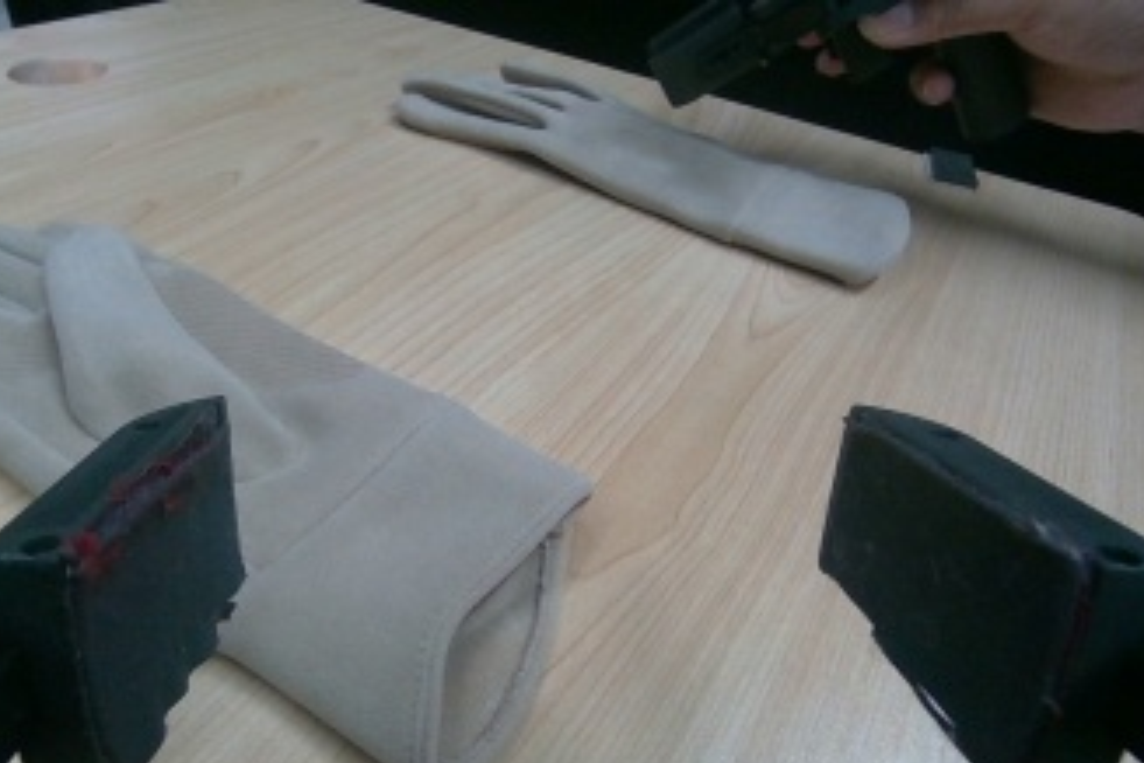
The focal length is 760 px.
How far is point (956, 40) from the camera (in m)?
0.301
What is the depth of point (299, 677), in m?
0.149
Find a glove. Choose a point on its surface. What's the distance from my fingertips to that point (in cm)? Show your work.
Where the fingertips would meet: at (526, 471), depth ≈ 11.4 cm
Glove: at (830, 225), depth ≈ 31.3 cm
Ahead = object depth - fingertip depth = 31.3 - 11.4 = 19.9 cm
Right of the fingertips ≈ 14.3 cm
Down from the fingertips ≈ -8.8 cm
Distance = √(ahead² + right² + down²) = √(19.9² + 14.3² + (-8.8)²) = 26.0 cm
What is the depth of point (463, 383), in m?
0.231
